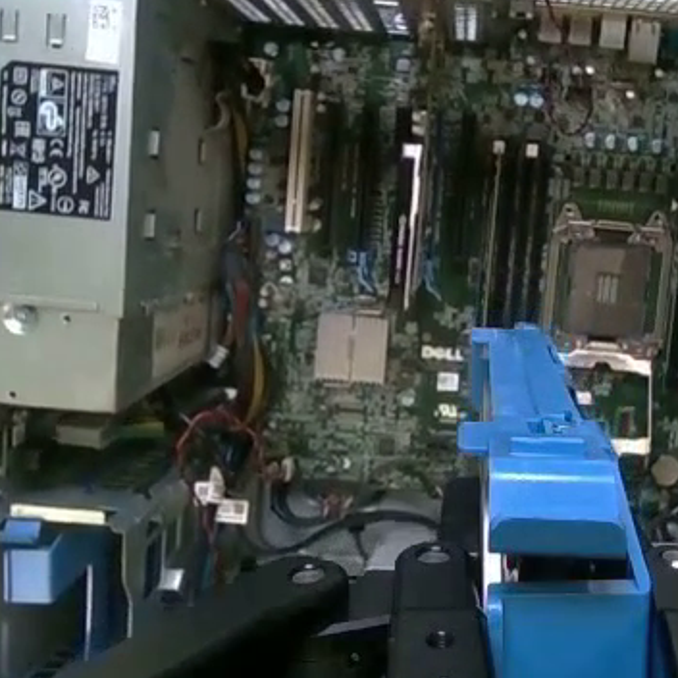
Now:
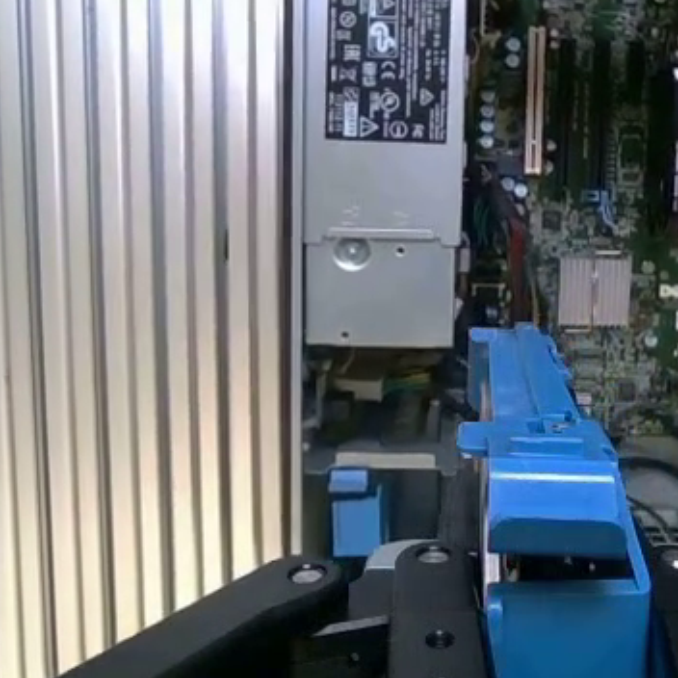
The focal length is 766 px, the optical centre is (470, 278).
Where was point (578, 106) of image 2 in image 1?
[347, 168]
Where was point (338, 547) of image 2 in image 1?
[10, 594]
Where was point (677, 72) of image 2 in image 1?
[407, 147]
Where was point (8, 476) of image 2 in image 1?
out of view
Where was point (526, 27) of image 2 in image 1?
[293, 89]
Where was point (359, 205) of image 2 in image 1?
[27, 273]
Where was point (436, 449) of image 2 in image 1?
[122, 505]
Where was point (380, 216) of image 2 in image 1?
[47, 286]
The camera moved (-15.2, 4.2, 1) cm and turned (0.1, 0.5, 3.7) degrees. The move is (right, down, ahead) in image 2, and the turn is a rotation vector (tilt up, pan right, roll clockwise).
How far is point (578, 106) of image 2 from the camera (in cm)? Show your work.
In image 1: (347, 168)
Lens distortion: small
With the camera's turn undone = (347, 168) rotated by (-0.1, -0.5, -3.7) degrees = (333, 178)
Parallax in x = 333 - 578 = -245 px
Pixels from centre = 333 - 470 = -137 px
Depth = (focal length * move right - pixels from centre * move ahead) / parallax = (766 * (-15.2) - (-137) * 1) / (-245) = (-11643.2 - (-137)) / (-245) = -11506.2 / (-245) = 47.0 cm
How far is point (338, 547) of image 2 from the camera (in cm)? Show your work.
In image 1: (10, 594)
Lens distortion: too large to triangulate
Depth by eye: about 34.8 cm
